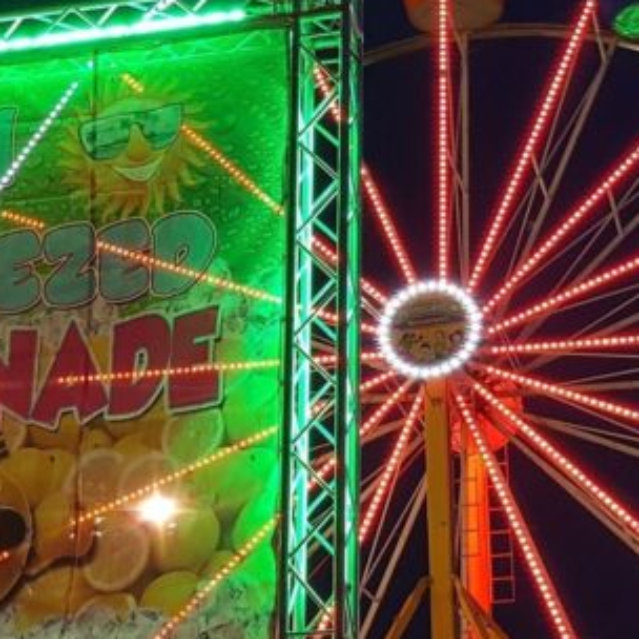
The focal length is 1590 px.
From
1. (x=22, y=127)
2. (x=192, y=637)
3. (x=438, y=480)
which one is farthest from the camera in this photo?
(x=438, y=480)

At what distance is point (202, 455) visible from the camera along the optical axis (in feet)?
26.6

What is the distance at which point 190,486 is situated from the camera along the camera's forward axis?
8.07 m

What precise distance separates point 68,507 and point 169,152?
2.06 meters

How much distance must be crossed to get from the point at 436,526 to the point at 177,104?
6.68 metres

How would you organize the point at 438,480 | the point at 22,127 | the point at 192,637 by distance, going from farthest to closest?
1. the point at 438,480
2. the point at 22,127
3. the point at 192,637

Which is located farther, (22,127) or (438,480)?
(438,480)

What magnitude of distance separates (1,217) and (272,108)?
1650 millimetres

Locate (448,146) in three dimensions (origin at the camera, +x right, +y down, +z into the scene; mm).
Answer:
(1231, -1656, 15358)

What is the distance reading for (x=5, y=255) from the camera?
28.9 ft

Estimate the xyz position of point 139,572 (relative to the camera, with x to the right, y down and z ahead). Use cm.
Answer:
(-91, 128, 796)

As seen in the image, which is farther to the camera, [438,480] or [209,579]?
[438,480]

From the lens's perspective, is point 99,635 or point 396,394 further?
point 396,394

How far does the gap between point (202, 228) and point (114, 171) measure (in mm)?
678

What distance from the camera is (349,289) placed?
812 cm

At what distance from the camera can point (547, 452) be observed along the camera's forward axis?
14.5 meters

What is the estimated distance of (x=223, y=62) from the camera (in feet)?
29.3

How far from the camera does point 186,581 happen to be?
7.85 meters

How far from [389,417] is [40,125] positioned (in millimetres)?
7741

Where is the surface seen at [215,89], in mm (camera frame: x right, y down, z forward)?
(-581, -1281, 8871)

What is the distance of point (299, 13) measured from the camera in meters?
8.68

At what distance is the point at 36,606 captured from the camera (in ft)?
26.2

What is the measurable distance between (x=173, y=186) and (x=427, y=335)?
649cm
